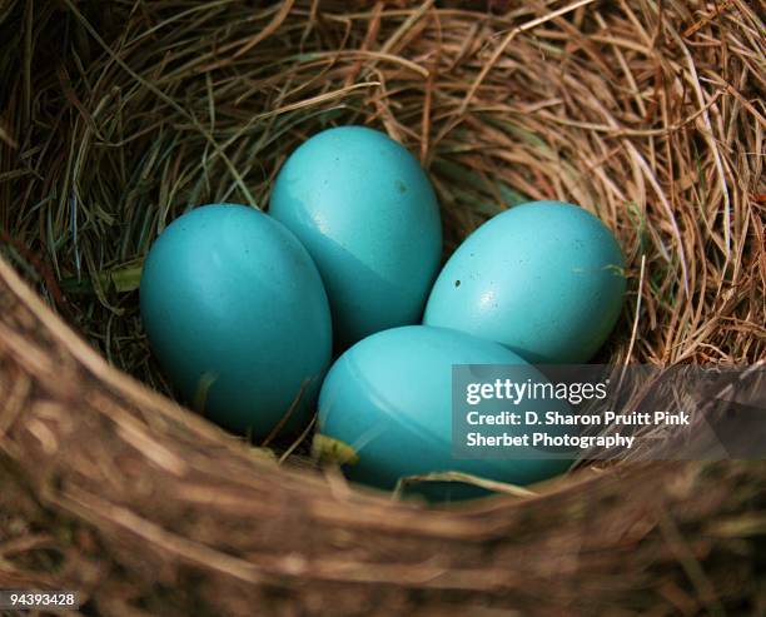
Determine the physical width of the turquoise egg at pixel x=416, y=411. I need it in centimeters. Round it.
2 cm
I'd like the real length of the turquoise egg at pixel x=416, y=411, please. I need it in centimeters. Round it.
3 cm
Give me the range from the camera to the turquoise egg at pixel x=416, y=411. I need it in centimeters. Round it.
15 cm
